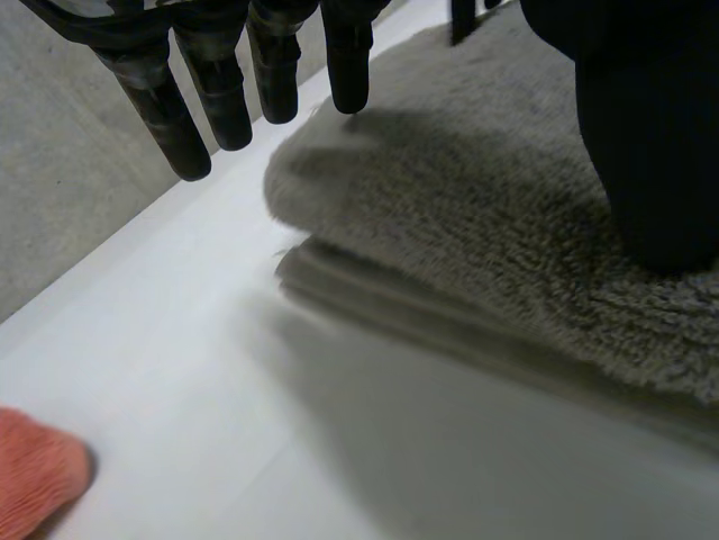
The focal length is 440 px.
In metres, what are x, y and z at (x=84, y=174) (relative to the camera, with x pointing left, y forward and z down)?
(0.353, 0.561, -0.127)

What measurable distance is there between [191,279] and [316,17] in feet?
1.846

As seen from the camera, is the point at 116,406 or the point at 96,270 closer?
the point at 116,406

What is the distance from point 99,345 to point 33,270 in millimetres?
334

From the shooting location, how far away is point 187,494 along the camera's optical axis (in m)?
0.169

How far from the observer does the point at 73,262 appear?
0.574 metres

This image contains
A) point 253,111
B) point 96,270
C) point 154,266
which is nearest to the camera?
point 154,266

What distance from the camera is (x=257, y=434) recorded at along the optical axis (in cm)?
17.7

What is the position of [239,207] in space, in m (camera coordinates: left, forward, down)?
(0.103, 0.377, -0.057)

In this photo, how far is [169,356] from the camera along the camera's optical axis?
0.250 metres

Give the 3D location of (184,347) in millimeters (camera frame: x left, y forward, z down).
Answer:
(99, 247, 41)

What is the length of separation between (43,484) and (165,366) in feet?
0.243

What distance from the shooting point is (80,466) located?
19.5 cm

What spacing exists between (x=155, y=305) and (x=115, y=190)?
0.354 m

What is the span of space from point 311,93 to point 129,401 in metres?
0.477

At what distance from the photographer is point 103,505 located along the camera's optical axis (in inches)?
7.26

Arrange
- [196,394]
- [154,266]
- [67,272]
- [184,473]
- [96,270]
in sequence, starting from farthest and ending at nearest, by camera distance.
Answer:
[67,272] → [96,270] → [154,266] → [196,394] → [184,473]

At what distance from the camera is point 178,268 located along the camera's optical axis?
0.342 m

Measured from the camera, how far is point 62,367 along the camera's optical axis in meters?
0.316

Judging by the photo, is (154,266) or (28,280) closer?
(154,266)

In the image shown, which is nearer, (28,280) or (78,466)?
(78,466)

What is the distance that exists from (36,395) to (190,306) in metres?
0.135

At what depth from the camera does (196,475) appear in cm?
17.5
